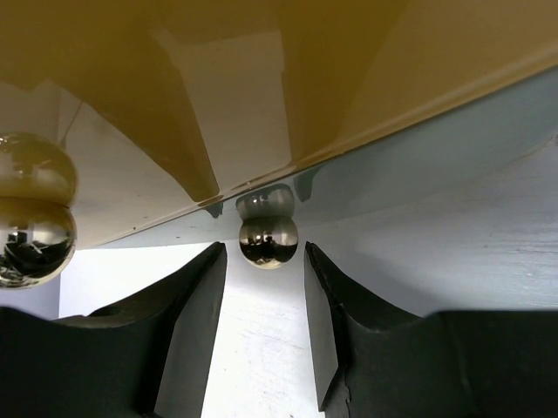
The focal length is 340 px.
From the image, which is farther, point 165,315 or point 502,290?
point 502,290

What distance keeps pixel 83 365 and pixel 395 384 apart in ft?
0.141

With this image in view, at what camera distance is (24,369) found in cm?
3.6

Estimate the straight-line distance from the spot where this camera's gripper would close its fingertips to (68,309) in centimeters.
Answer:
55.3

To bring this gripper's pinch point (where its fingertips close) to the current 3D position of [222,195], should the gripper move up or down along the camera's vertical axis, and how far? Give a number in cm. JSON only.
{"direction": "up", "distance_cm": 2.3}

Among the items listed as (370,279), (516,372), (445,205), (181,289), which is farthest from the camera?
(370,279)

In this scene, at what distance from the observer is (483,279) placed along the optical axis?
128 millimetres

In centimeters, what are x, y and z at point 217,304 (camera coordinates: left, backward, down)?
(2.3, -12.6, 3.3)

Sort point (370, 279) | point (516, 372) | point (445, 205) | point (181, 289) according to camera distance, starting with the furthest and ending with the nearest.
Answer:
point (370, 279)
point (445, 205)
point (181, 289)
point (516, 372)

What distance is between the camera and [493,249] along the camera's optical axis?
0.414 feet

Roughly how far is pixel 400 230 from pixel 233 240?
124 millimetres

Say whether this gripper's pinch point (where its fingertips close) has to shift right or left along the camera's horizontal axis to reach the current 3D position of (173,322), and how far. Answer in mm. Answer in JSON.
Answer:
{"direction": "left", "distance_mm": 17}

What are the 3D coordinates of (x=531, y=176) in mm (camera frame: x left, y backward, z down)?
(-89, -119, -13)

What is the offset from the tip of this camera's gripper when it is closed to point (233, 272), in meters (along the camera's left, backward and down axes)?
(0.026, -0.091, 0.024)

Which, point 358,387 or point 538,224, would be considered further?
point 538,224

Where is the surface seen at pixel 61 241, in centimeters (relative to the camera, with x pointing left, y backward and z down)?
(5.5, -8.5, 0.7)

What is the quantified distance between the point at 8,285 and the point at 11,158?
0.030 metres

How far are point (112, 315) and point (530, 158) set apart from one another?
0.459 feet

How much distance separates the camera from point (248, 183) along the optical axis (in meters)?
0.107

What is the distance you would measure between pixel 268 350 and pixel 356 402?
15.4 centimetres

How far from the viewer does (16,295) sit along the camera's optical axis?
60.5cm

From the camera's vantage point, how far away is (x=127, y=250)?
386mm

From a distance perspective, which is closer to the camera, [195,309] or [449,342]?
[449,342]

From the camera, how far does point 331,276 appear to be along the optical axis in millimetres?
104

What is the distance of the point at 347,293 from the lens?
9.0cm

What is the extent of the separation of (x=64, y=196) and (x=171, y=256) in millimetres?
227

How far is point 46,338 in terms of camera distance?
3.9 centimetres
